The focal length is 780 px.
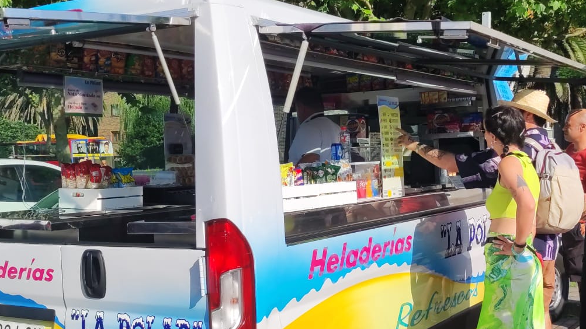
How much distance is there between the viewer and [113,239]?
4210 millimetres

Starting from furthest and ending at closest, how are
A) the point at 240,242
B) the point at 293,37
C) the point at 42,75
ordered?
1. the point at 42,75
2. the point at 293,37
3. the point at 240,242

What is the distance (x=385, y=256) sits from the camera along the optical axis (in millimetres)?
4096

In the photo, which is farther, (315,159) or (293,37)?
(315,159)

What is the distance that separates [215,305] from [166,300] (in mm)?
254

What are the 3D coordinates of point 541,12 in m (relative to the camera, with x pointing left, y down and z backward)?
(-3.11, -1.90, -9.88)

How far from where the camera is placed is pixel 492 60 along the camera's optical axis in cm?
535

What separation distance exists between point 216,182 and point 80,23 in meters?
0.83

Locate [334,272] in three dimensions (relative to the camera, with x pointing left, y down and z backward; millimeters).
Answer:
(-192, 500, -3624)

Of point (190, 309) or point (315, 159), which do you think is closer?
point (190, 309)

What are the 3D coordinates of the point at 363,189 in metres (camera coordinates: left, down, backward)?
(-0.41, 0.15, -4.65)

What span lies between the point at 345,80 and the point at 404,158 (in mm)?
758

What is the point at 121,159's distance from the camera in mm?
4759

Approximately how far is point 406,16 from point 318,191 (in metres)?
7.36

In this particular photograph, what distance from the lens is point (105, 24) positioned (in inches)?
126

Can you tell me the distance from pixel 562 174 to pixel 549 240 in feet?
1.44

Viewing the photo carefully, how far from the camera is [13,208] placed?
437 cm

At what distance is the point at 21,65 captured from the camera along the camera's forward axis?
4.23 meters

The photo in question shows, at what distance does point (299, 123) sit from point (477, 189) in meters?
1.39

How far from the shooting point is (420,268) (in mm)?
4470

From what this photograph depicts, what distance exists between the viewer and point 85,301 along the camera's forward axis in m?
3.49

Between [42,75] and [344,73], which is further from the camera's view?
[344,73]

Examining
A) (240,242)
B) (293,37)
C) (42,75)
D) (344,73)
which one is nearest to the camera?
(240,242)
